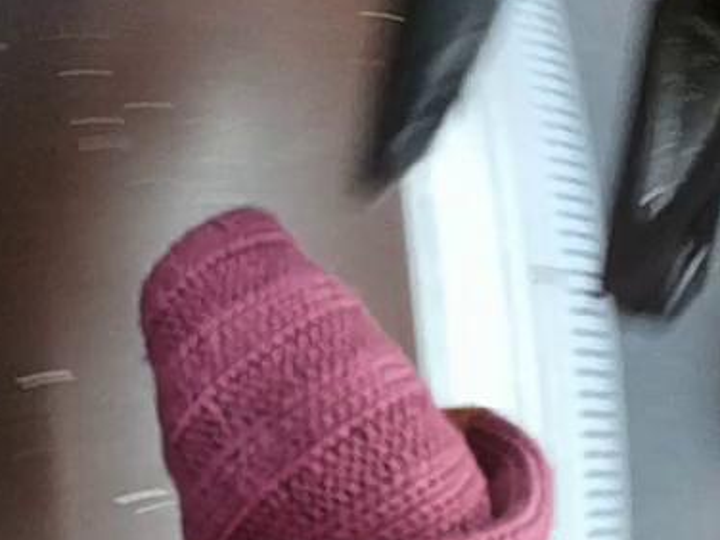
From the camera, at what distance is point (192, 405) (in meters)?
0.071

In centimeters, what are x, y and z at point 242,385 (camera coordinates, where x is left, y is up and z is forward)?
(1.3, -1.3, 6.9)

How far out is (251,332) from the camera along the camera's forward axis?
72 mm

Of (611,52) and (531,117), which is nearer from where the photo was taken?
(531,117)

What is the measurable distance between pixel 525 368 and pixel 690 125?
22.8 cm

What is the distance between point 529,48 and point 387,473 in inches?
14.11

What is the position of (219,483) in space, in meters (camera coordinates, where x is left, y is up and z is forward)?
(0.016, -0.024, 0.068)

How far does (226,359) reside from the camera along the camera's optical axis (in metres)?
0.071

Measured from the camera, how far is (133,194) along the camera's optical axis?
22.0cm

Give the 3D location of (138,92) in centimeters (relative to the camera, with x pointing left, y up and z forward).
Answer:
(8.3, 6.8, 23.0)

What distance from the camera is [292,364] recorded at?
0.228 ft

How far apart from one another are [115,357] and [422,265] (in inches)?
5.50

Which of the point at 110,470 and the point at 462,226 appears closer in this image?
the point at 110,470

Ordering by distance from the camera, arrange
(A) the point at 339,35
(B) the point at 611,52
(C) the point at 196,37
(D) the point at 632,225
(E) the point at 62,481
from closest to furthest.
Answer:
(D) the point at 632,225
(E) the point at 62,481
(C) the point at 196,37
(A) the point at 339,35
(B) the point at 611,52

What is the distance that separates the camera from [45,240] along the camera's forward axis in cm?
19.9

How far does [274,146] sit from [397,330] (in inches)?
3.61

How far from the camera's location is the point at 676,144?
0.293ft

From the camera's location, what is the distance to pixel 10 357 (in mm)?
185

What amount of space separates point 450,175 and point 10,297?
8.07 inches

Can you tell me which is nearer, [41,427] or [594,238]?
[41,427]

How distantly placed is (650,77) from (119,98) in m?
0.190

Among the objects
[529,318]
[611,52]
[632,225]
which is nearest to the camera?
[632,225]

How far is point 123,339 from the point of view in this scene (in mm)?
207
